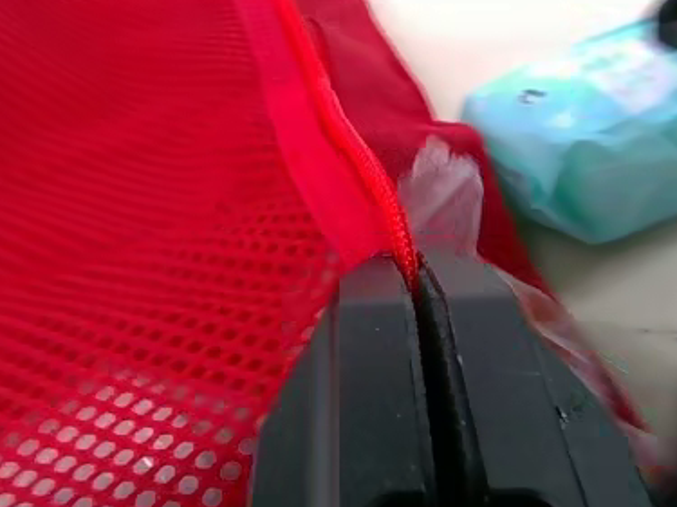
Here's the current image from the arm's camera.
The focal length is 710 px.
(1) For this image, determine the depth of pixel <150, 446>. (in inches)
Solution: That's 4.6 in.
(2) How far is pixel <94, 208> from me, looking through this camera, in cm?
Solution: Roughly 16.8 cm.
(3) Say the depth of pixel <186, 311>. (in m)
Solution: Close to 0.130 m.
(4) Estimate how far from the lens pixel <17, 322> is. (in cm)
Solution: Somewhere near 14.5 cm.
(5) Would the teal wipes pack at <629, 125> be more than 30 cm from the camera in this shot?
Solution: No.
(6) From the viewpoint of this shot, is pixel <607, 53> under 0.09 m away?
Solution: No.
